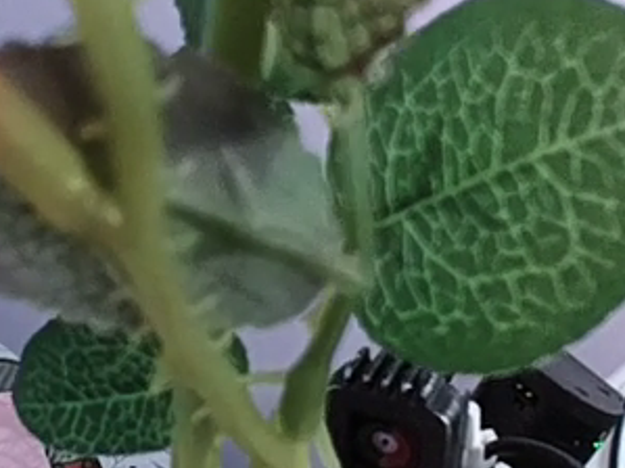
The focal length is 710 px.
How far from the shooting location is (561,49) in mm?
67

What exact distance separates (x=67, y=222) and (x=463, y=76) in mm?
41

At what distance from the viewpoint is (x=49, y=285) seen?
0.06 meters

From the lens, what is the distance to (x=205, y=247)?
64 millimetres

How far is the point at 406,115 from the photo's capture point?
0.241 feet

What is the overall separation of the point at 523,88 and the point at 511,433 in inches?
8.33

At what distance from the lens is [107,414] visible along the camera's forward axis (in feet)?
0.27

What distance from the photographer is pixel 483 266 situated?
7.3 cm

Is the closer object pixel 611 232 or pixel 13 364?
pixel 611 232

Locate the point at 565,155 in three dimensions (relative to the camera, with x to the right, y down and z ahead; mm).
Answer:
(25, -8, 68)

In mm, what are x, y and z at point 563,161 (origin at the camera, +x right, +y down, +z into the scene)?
(25, -7, 68)

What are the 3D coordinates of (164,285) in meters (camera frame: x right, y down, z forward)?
(-0.013, 0.005, 0.064)

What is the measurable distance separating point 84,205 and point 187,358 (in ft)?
0.06

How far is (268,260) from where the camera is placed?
0.222 ft

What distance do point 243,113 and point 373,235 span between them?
2.0cm

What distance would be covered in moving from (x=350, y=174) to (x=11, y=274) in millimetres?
35

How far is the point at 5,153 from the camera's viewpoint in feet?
0.18

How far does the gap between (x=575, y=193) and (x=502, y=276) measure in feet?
0.04

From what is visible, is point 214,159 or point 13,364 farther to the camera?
point 13,364

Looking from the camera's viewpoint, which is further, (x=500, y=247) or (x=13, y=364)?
(x=13, y=364)

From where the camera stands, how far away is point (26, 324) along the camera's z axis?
2.547 feet
